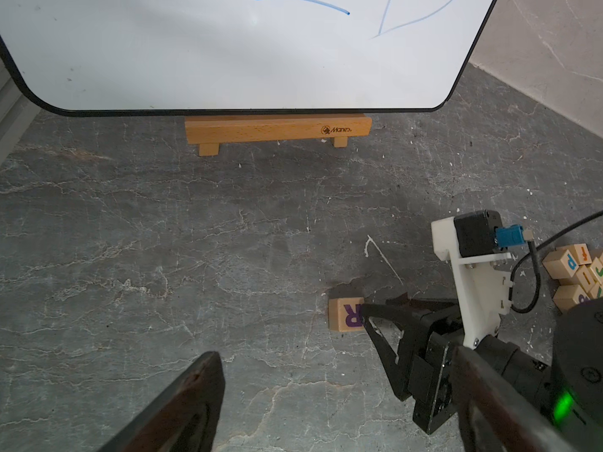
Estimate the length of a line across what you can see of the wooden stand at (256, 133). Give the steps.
Physical span ≈ 18.7 cm
Opposite edges: (187, 136), (369, 130)
Span in the image = √((369 - 187)² + (136 - 130)²) = 182 px
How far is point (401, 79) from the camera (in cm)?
32.3
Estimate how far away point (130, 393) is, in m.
0.226
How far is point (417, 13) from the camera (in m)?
0.277
